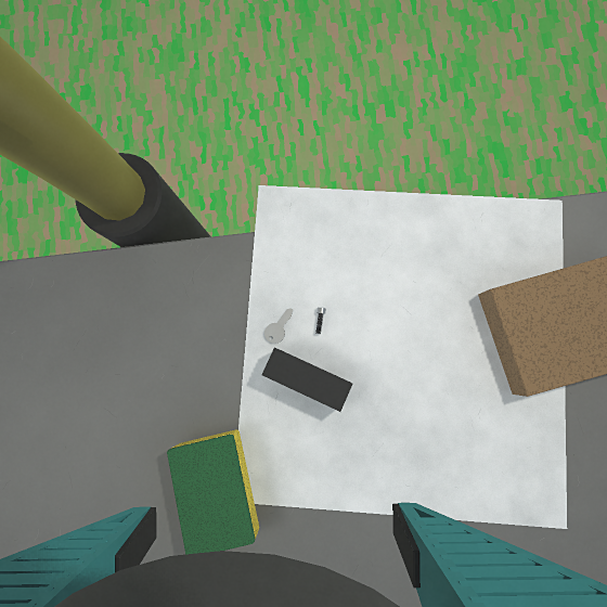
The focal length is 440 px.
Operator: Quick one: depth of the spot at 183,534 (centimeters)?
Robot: 38.4 cm.
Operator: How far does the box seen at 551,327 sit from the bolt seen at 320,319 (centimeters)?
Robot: 21.2 cm.
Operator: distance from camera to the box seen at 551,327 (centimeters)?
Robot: 40.0 cm.
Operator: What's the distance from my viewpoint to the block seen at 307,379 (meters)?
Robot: 0.396 m.
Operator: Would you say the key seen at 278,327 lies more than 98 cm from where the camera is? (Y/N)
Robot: N.
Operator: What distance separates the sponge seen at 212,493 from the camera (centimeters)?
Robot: 38.8 cm.
